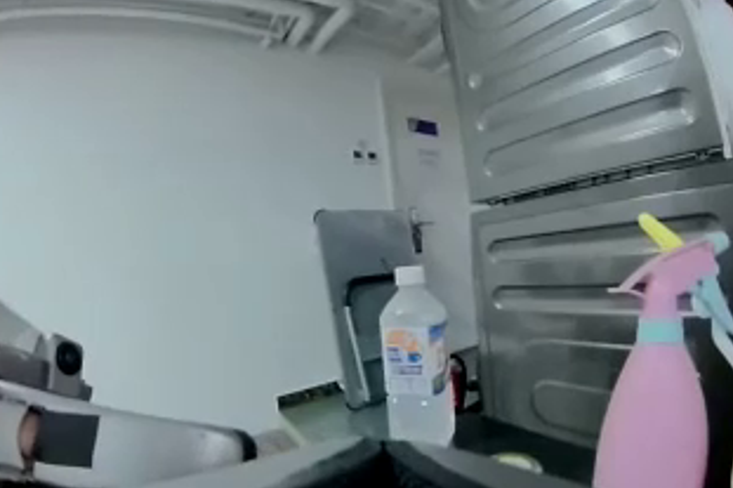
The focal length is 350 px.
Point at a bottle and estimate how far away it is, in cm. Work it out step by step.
Location: (413, 324)
Opposite edges: (384, 358), (446, 354)
Apparent size = sqrt((446 - 384)^2 + (358 - 354)^2) = 62 px
Real size ≈ 6.3 cm
Depth = focal length * real size / apparent size = 350 * 6.3 / 62 = 35.6 cm
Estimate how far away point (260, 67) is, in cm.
194.3
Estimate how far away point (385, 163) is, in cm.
242.2
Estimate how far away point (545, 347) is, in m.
0.624
